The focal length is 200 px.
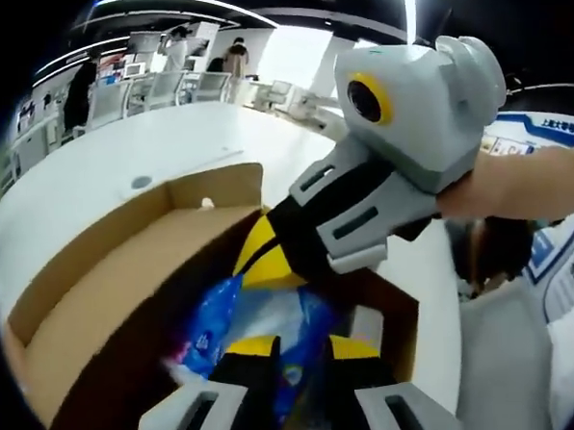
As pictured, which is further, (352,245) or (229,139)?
(229,139)

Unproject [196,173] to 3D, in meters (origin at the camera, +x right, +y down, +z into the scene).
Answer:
(-0.100, -0.048, 0.207)

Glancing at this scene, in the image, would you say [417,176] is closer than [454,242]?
Yes

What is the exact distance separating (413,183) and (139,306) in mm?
160

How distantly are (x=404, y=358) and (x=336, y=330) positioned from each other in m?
0.058

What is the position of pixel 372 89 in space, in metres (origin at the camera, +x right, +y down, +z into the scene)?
(0.035, -0.056, 0.071)

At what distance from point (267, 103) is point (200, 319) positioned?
470.5 centimetres

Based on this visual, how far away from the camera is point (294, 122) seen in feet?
13.344

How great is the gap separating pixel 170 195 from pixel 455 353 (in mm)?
470

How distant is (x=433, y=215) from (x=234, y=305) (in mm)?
136

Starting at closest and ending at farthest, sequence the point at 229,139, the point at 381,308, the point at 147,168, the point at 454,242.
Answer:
the point at 381,308
the point at 147,168
the point at 229,139
the point at 454,242

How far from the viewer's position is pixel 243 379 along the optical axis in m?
0.055

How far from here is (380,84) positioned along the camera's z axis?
65 mm

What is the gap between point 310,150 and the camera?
0.591 m

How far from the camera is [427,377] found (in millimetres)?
143

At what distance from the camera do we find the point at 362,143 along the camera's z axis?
124 mm

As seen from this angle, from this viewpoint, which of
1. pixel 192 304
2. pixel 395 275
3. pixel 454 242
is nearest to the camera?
pixel 192 304

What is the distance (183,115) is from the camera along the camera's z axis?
62.8 cm

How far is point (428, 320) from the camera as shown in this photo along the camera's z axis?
0.216 metres

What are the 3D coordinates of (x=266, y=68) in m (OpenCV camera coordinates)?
(-0.596, -3.718, 4.150)

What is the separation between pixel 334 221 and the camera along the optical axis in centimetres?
10.6

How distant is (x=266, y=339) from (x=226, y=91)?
3.273 m

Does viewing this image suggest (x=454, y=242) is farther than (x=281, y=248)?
Yes
